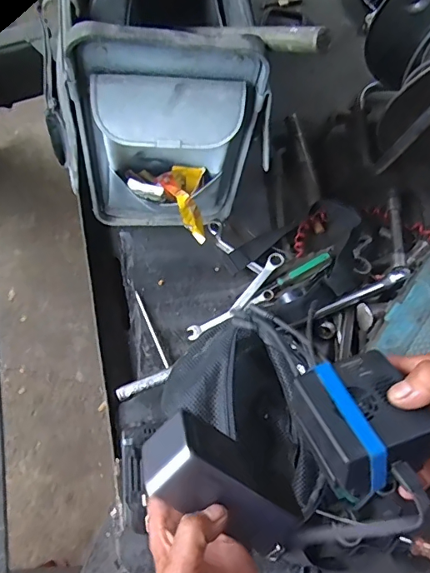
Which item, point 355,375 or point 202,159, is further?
point 202,159

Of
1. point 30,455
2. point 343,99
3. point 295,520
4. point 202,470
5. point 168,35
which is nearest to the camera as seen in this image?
point 202,470

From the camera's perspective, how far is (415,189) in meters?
0.760

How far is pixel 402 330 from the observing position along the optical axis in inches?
22.28

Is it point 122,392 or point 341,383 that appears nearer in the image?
point 341,383

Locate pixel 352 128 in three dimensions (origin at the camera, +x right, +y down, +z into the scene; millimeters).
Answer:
(232, -265, 791)

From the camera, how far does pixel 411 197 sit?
2.481 ft

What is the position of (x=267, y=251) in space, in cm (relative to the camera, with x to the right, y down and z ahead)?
(7.7, -5.1, 68.9)

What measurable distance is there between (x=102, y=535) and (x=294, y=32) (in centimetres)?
56.8

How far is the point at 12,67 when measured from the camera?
2.926ft

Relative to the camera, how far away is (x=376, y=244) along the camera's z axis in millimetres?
717

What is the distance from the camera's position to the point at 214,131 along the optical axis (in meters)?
0.507

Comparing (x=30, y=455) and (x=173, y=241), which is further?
(x=30, y=455)

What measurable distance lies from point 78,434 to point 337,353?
0.871 meters

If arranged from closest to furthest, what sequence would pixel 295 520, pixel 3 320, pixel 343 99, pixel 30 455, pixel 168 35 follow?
pixel 295 520, pixel 168 35, pixel 343 99, pixel 30 455, pixel 3 320

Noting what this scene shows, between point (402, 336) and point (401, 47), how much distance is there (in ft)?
1.362

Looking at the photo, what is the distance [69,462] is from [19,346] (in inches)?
14.67

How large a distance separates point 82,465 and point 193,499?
940 mm

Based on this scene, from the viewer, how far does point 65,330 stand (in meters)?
1.283

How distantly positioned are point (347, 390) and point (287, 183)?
1.638 feet

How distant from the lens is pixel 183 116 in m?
0.495

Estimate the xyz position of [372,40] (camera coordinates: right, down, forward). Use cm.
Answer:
(22.8, -35.6, 68.3)

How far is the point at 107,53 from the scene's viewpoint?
46.0cm
